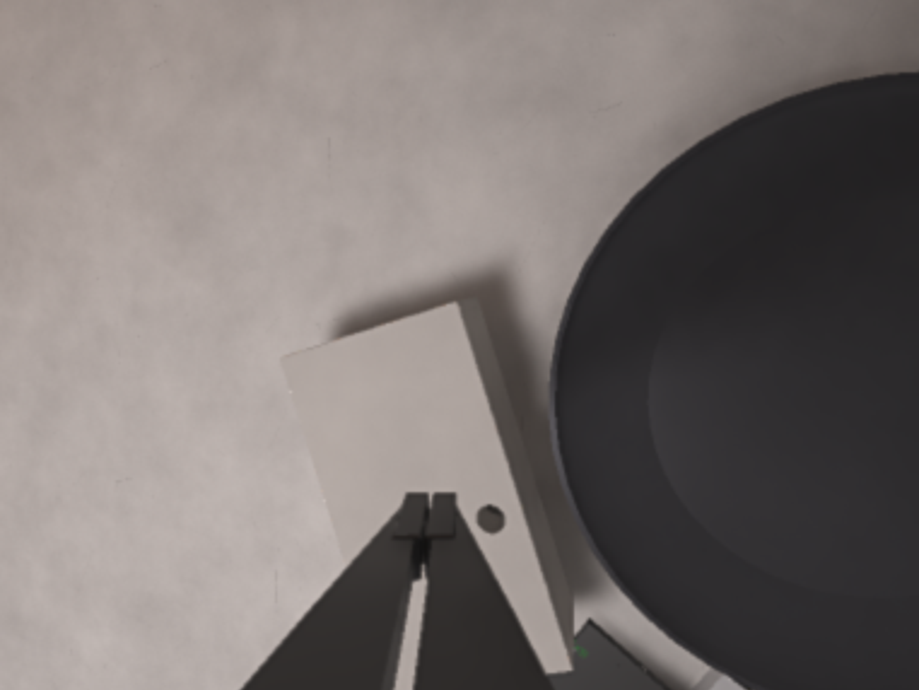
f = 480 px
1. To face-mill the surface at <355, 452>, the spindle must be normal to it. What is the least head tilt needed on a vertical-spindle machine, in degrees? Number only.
0
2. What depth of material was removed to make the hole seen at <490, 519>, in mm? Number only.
17
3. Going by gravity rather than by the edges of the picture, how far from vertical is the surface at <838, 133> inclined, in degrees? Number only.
71
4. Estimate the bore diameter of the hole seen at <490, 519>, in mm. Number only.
13
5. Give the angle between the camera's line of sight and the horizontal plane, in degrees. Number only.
74
